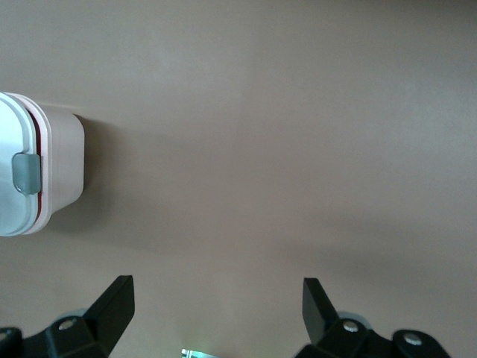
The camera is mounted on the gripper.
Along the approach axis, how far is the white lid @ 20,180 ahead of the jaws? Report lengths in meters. About 0.279 m.
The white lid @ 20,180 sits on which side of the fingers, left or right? Left.
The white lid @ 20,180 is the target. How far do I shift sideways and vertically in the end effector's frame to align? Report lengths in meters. 0.321 m to the left, then 0.027 m up.
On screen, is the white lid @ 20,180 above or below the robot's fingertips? Above.
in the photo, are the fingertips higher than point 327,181 No.
